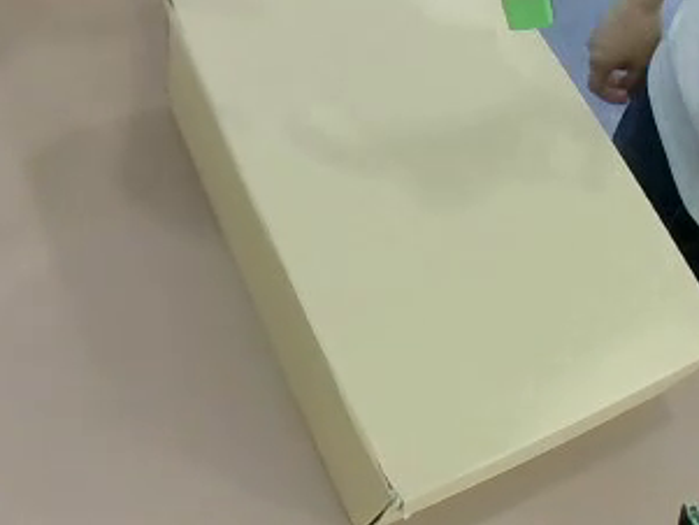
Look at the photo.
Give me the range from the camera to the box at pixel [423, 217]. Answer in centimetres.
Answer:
44.6
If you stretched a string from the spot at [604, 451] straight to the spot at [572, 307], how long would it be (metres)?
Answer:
0.147
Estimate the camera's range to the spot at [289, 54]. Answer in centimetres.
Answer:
48.2
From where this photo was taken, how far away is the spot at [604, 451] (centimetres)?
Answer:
52.7
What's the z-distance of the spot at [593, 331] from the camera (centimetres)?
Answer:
42.9
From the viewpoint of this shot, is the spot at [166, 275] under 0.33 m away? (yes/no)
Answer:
No.
